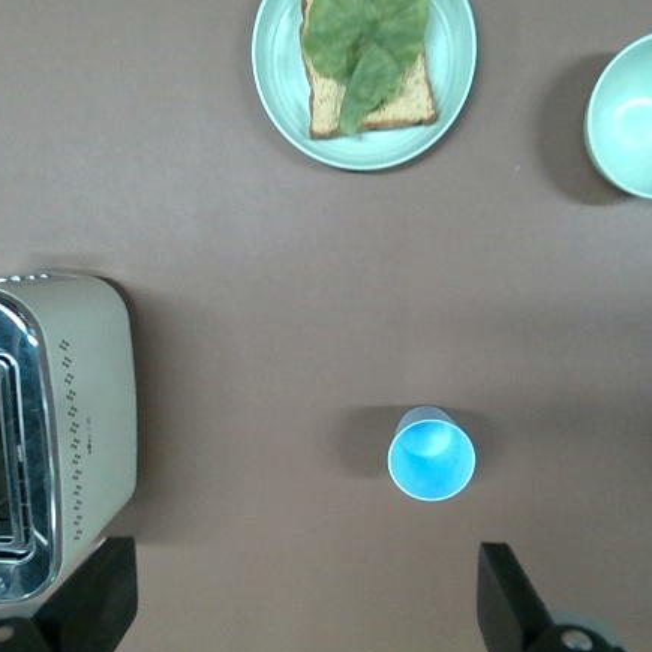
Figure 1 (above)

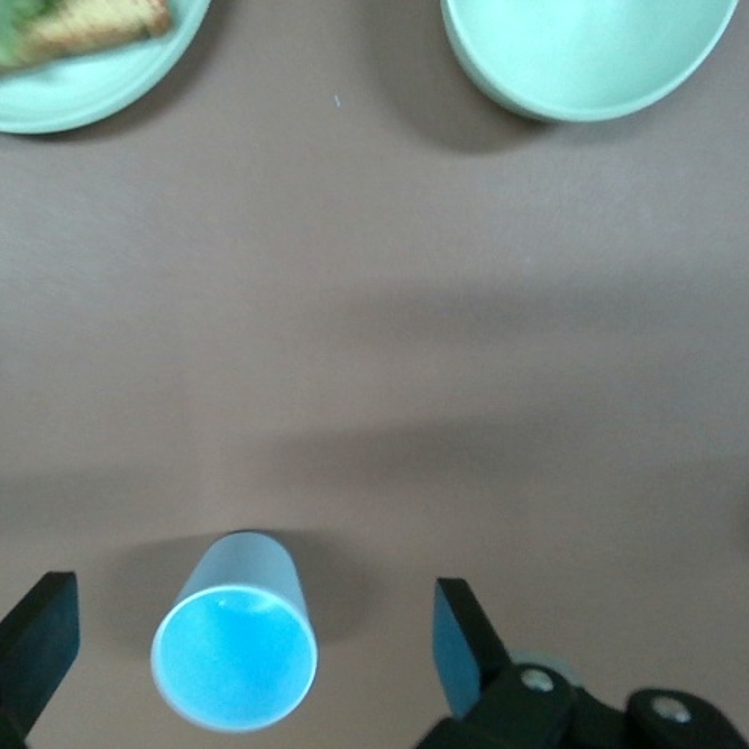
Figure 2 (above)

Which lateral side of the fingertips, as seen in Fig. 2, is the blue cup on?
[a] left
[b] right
a
